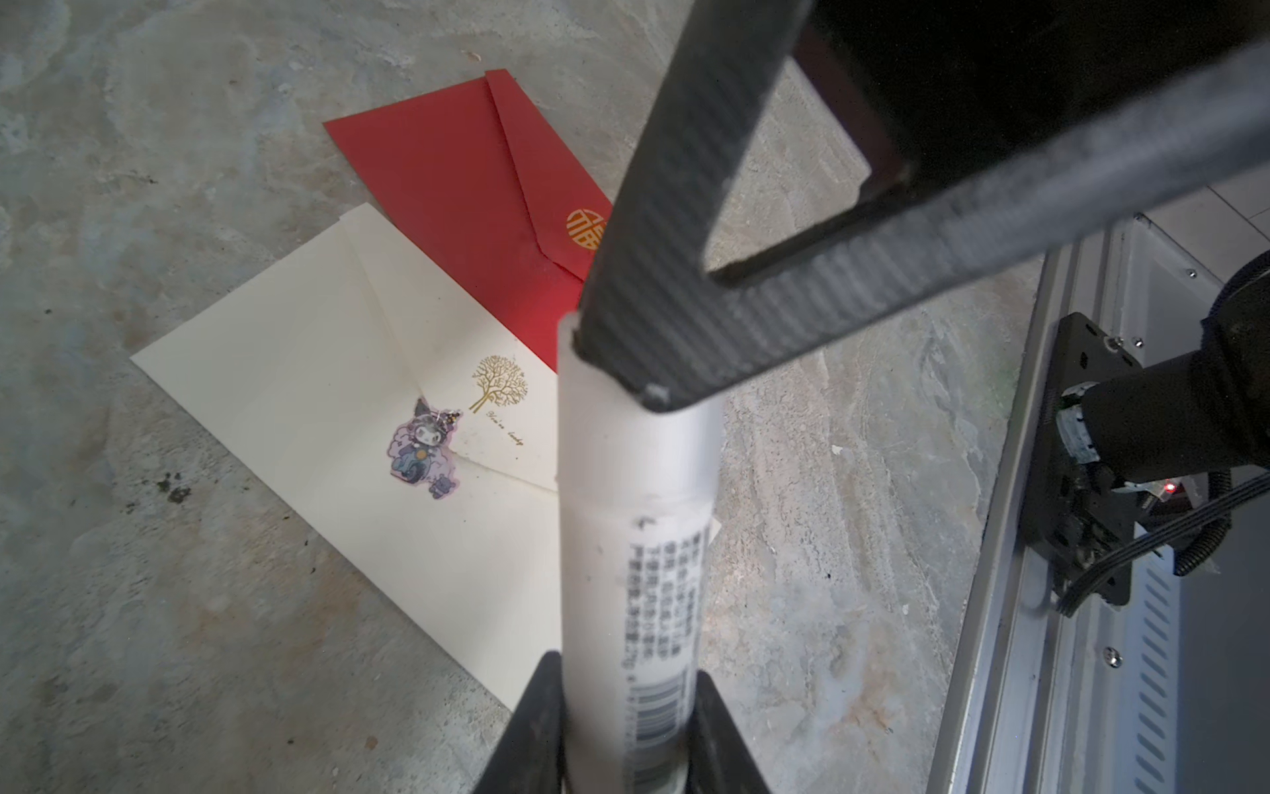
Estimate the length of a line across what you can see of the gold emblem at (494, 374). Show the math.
Real span ≈ 2.3 cm
Opposite edges: (491, 355), (499, 405)
Span in pixels = √((499 - 491)² + (405 - 355)²) = 51 px
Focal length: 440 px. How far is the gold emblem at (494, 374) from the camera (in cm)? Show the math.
Depth = focal length · real span / span in pixels = 440 · 2.3 / 51 = 19.8 cm
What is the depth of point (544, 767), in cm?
6.6
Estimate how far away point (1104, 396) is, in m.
0.279
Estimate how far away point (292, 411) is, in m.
0.177
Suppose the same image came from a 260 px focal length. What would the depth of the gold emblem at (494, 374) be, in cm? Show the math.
Depth = focal length · real span / span in pixels = 260 · 2.3 / 51 = 11.7 cm
